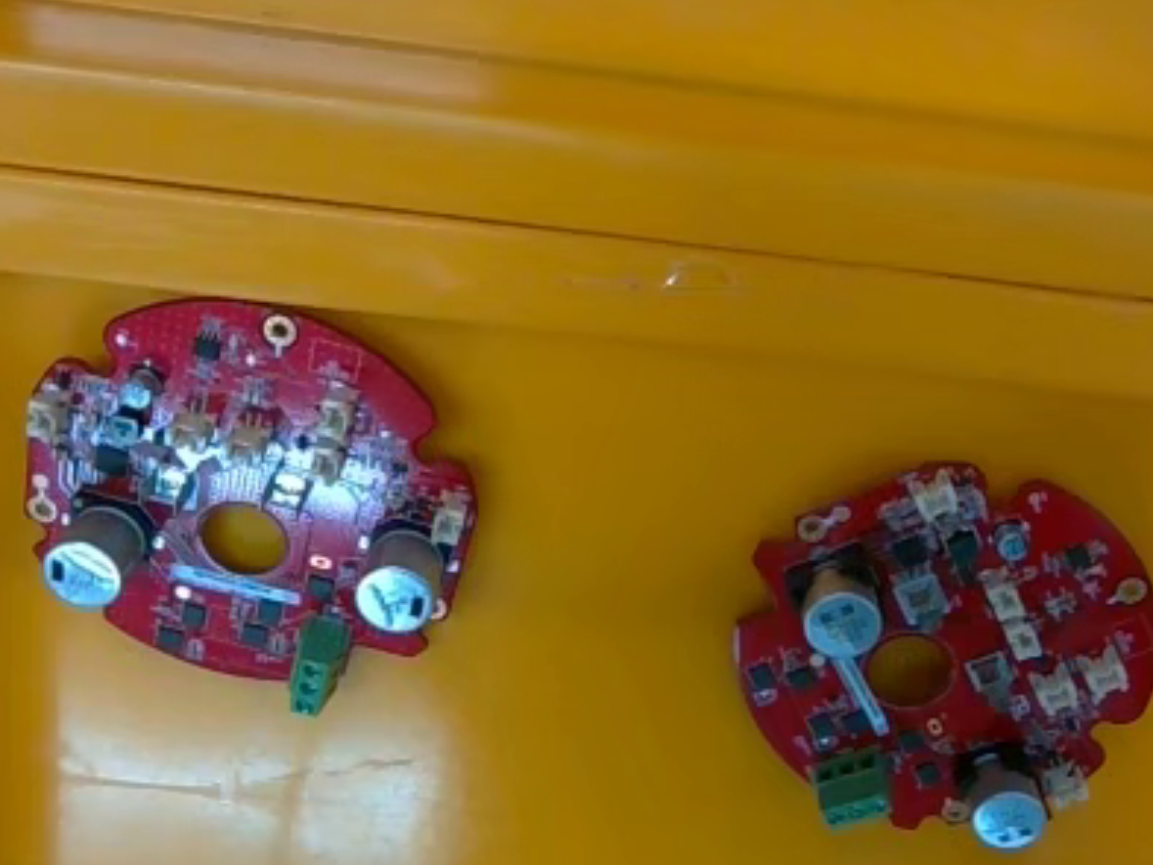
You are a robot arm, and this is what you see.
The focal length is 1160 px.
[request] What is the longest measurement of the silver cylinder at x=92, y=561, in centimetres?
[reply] 2 centimetres
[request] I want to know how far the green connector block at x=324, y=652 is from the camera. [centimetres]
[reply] 25 centimetres
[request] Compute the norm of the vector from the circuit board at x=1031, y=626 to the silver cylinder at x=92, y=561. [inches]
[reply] 8 inches
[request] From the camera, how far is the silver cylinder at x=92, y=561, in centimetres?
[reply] 23 centimetres
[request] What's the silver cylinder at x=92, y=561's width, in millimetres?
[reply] 15 millimetres
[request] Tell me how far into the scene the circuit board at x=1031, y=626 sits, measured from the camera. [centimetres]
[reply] 25 centimetres
